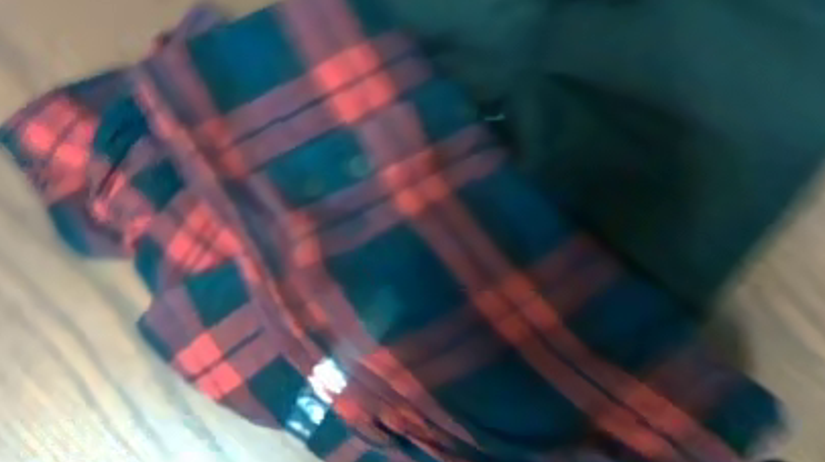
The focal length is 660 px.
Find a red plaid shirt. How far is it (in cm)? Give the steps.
Location: (273, 161)
Edges: (259, 423), (510, 170)
Apparent span = √((510 - 259)² + (423 - 170)²) = 356 px
Actual span ≈ 17.0 cm
Depth = focal length × actual span / apparent span = 660 × 17.0 / 356 = 31.5 cm
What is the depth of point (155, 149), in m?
0.283
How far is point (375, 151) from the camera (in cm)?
31.2
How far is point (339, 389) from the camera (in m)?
0.287
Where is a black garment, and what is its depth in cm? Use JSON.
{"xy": [658, 41], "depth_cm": 32.4}
